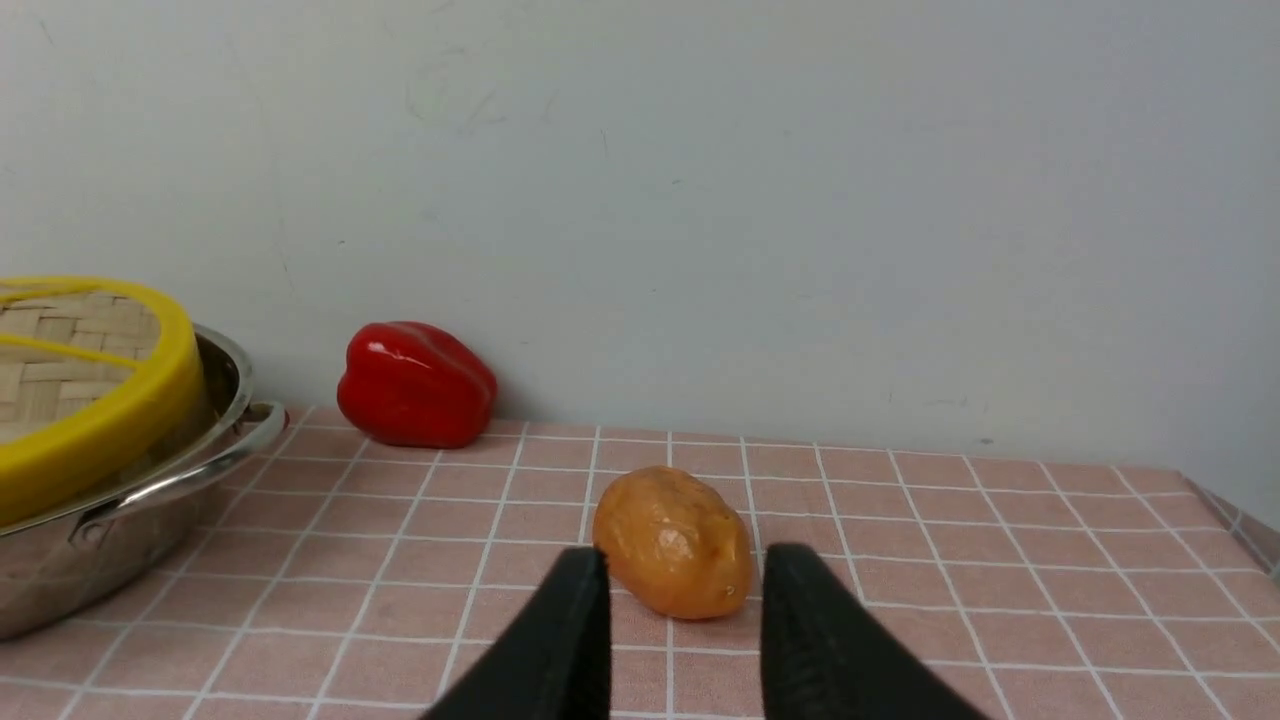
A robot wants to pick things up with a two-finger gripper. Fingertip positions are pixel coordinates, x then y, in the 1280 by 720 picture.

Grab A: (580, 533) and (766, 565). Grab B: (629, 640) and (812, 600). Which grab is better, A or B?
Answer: A

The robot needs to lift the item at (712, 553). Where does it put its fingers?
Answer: [[582, 567], [754, 535]]

